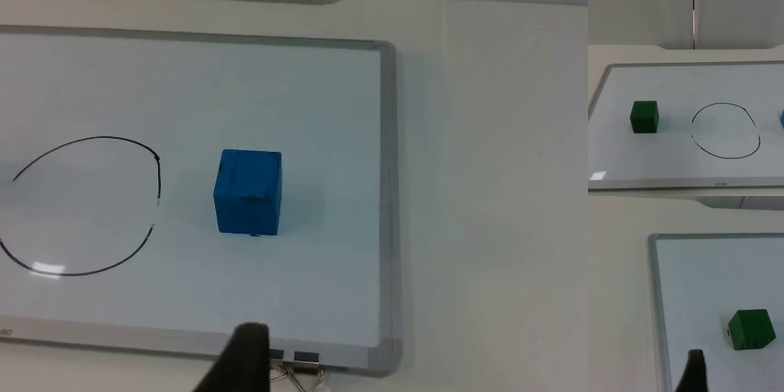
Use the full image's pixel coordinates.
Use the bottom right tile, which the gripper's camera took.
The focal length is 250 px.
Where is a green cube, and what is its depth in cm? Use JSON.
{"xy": [751, 329], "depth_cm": 37.7}
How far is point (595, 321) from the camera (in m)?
0.408
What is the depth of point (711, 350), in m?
0.405
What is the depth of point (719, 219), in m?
0.594
